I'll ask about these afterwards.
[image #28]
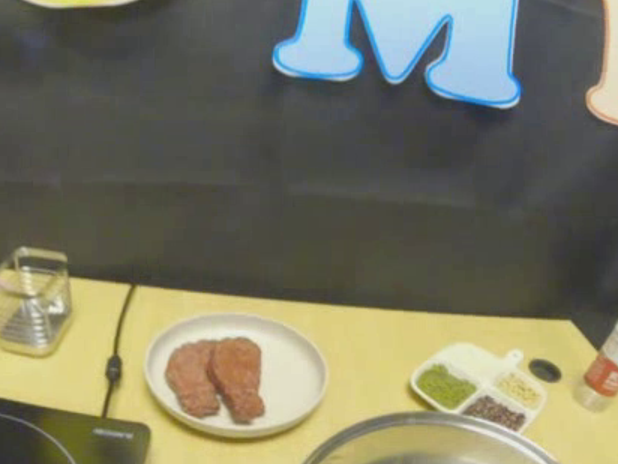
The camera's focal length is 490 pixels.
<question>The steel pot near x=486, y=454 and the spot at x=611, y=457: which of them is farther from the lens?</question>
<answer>The spot at x=611, y=457.</answer>
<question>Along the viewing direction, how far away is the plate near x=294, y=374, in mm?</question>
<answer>578 mm.</answer>
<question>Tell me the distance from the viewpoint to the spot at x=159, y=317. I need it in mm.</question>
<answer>657 mm.</answer>
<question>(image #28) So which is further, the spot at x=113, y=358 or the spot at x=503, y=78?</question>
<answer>The spot at x=503, y=78.</answer>
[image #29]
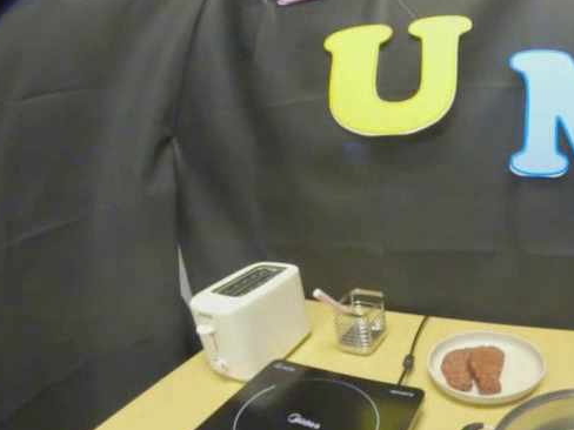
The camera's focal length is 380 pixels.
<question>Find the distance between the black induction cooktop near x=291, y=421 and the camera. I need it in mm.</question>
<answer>480 mm.</answer>
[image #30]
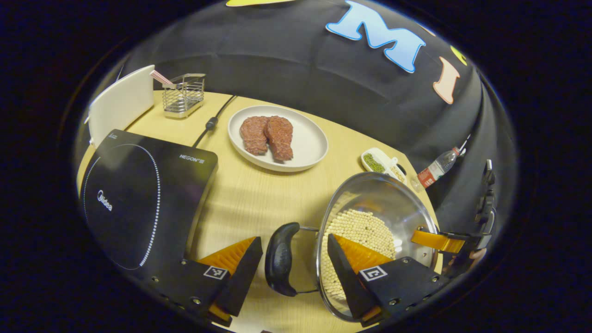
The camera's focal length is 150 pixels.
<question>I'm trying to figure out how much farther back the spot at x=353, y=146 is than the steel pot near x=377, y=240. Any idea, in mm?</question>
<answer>219 mm.</answer>
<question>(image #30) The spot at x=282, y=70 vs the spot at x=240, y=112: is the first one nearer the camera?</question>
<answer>No.</answer>
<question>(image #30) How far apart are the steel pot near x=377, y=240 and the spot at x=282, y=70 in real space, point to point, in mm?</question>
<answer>567 mm.</answer>
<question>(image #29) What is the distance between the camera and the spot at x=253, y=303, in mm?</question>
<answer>688 mm.</answer>
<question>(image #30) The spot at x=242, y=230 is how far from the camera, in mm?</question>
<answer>175 mm.</answer>
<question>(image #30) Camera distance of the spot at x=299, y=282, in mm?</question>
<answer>144 mm.</answer>
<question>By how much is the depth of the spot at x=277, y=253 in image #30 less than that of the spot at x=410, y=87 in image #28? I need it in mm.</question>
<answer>573 mm.</answer>
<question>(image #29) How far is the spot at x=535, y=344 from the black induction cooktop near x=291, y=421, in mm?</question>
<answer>528 mm.</answer>
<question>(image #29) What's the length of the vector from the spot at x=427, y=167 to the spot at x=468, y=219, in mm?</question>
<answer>164 mm.</answer>
